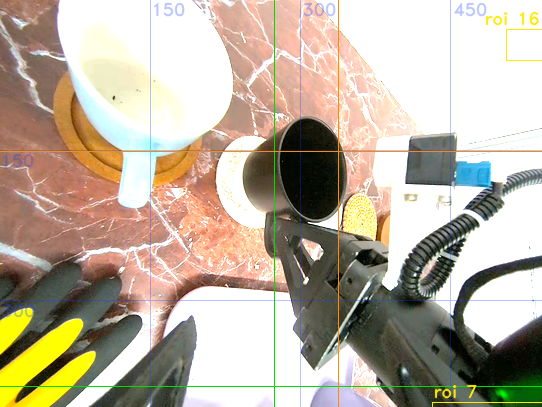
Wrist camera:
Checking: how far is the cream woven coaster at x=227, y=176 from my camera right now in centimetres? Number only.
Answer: 26.5
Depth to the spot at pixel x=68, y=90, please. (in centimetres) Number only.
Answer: 18.9
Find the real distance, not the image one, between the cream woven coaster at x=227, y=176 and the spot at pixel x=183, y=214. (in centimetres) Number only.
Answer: 6.0
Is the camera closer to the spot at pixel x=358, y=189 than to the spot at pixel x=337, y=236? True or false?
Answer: False
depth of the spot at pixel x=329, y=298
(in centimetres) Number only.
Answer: 12.9
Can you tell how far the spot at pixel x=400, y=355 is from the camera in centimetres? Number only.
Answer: 7.7
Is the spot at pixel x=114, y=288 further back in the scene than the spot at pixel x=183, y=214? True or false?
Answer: False
